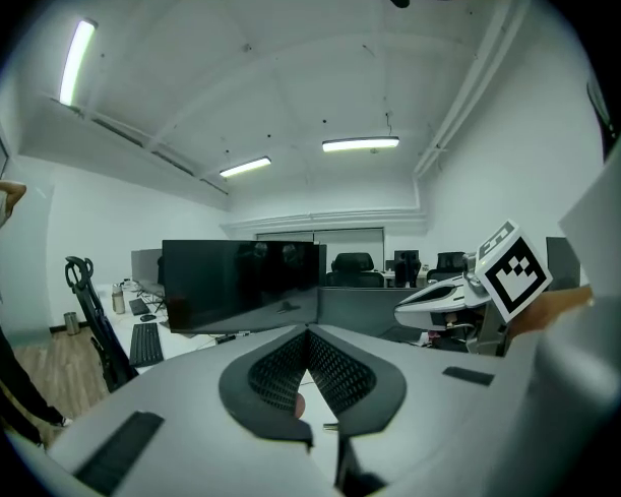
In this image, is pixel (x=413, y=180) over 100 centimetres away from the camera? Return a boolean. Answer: true
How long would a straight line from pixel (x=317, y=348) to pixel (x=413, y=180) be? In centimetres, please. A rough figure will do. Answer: 373 centimetres
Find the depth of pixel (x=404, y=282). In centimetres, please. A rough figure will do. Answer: 249 centimetres
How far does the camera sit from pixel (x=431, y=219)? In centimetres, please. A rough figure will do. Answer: 284 centimetres
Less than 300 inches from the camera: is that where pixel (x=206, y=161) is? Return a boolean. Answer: true
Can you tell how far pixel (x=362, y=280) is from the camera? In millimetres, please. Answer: 1320 millimetres
